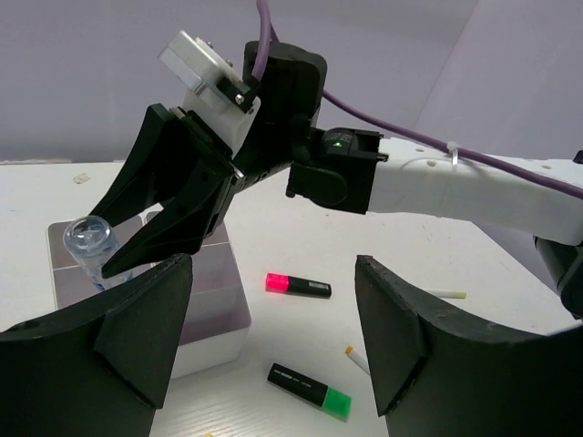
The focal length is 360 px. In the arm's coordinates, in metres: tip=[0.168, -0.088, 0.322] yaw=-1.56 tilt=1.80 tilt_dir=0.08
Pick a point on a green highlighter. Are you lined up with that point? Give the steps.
Green highlighter: pixel (332, 401)
Going straight down, the gripper lands: below the image
Gap right in the image ≈ 0.144 m
Gap up in the image ≈ 0.102 m
Image right, in the arm's axes = (cos(yaw), sin(yaw)) = (cos(-1.56), sin(-1.56)) = (0.011, -1.000)
Image up, in the arm's axes = (-sin(yaw), cos(yaw)) = (1.000, 0.011)
Move = gap right × image right + gap up × image up = 0.144 × (0.011, -1.000) + 0.102 × (1.000, 0.011) = (0.104, -0.143) m
Goal = tip + move = (0.168, -0.088) + (0.104, -0.143) = (0.272, -0.231) m
Length of the move = √(0.104² + (-0.143)²) = 0.177 m
Lined up (within 0.02 m)? 0.177 ≥ 0.02, so no
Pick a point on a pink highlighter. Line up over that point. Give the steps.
Pink highlighter: pixel (282, 284)
Going straight down, the gripper lands: below the image
Gap right in the image ≈ 0.078 m
Gap up in the image ≈ 0.272 m
Image right, in the arm's axes = (cos(yaw), sin(yaw)) = (cos(-1.56), sin(-1.56)) = (0.011, -1.000)
Image up, in the arm's axes = (-sin(yaw), cos(yaw)) = (1.000, 0.011)
Move = gap right × image right + gap up × image up = 0.078 × (0.011, -1.000) + 0.272 × (1.000, 0.011) = (0.273, -0.075) m
Goal = tip + move = (0.168, -0.088) + (0.273, -0.075) = (0.441, -0.163) m
Length of the move = √(0.273² + (-0.075)²) = 0.283 m
Lined up before the move (within 0.02 m)? 0.283 ≥ 0.02, so no
